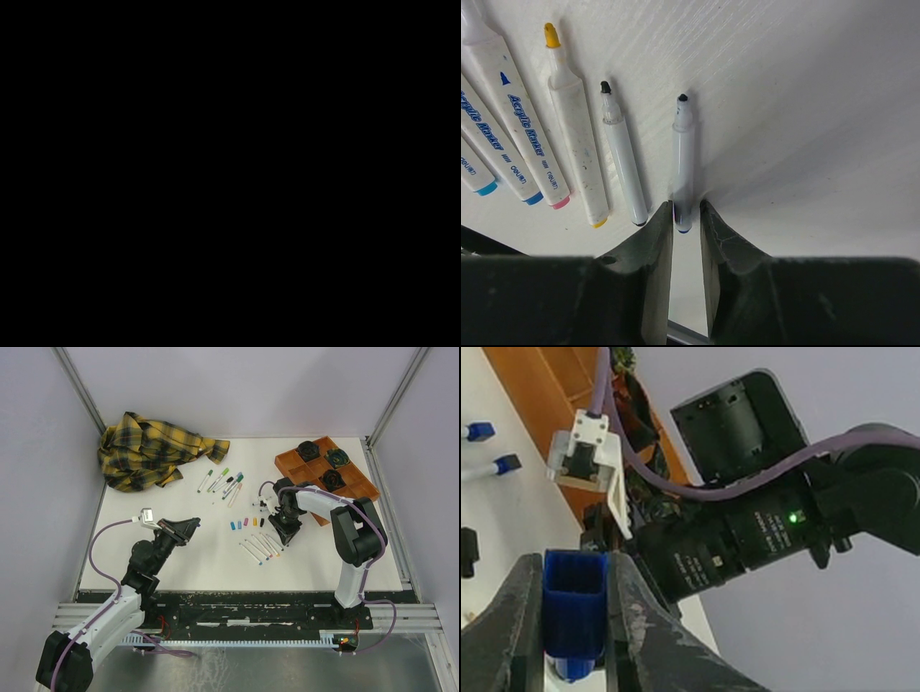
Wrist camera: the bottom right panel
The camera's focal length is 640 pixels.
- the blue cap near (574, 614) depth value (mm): 128
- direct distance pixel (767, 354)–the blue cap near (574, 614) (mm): 833
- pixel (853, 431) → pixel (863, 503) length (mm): 45
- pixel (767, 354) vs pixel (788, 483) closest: pixel (788, 483)
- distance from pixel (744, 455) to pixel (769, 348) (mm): 554
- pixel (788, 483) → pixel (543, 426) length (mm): 267
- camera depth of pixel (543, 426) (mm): 572
